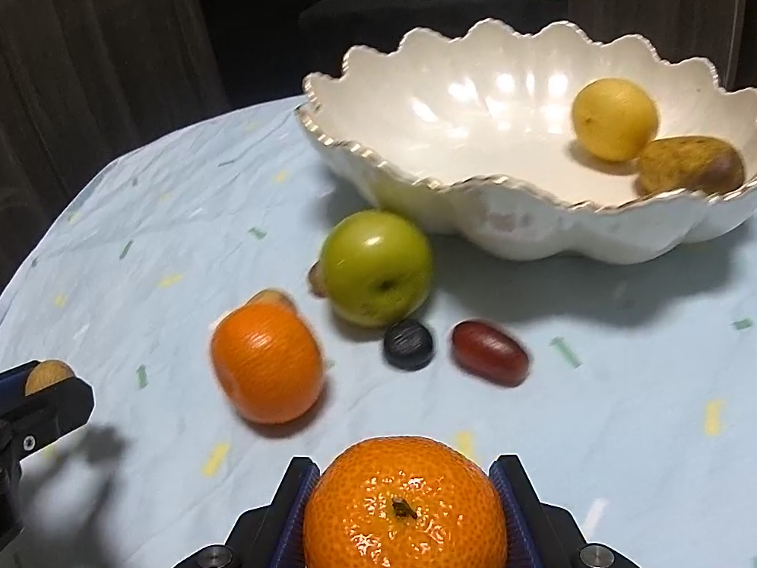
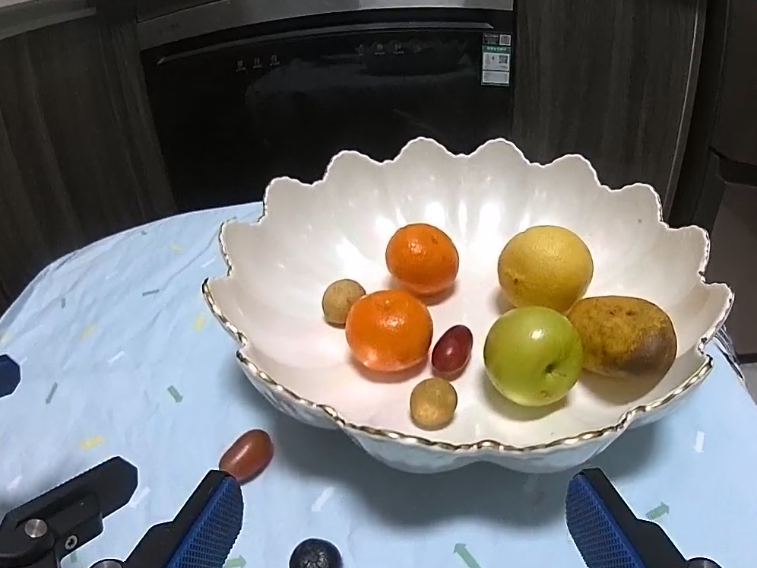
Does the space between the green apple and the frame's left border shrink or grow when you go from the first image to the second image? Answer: grow
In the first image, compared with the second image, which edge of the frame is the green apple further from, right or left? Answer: right
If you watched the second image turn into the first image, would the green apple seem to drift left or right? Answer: left
